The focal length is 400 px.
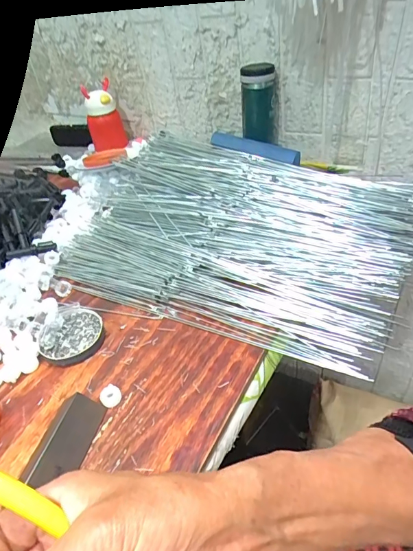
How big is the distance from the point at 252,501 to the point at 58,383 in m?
0.33

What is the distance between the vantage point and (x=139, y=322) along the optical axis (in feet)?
1.72

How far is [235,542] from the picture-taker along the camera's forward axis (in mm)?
197

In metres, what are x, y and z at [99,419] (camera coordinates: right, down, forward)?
(-0.113, 0.151, 0.420)

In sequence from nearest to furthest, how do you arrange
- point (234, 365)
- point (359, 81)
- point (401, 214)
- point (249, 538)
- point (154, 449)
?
point (249, 538), point (154, 449), point (234, 365), point (401, 214), point (359, 81)

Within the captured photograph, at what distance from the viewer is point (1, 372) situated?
479mm

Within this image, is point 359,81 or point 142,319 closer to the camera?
point 142,319

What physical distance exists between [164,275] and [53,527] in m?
0.38

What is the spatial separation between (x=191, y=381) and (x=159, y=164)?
0.39 m

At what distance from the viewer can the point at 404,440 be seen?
269 millimetres

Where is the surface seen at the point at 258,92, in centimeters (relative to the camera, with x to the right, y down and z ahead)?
(9.3, -32.5, 71.0)

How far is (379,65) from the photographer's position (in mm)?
643

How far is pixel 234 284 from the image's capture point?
541mm

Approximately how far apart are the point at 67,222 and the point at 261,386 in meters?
0.44

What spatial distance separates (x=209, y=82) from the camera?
0.79 metres

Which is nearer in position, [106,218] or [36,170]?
[106,218]

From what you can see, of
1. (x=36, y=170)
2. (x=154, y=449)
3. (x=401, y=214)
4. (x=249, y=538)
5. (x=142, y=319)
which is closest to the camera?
(x=249, y=538)

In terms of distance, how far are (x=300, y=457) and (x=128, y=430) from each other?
226mm

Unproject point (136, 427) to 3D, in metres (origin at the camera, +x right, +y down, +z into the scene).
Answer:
(-0.073, 0.157, 0.413)

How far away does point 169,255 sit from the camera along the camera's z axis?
57.4 centimetres

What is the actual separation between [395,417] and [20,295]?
0.49 metres

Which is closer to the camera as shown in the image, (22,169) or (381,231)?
(381,231)

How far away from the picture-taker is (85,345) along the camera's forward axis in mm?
497
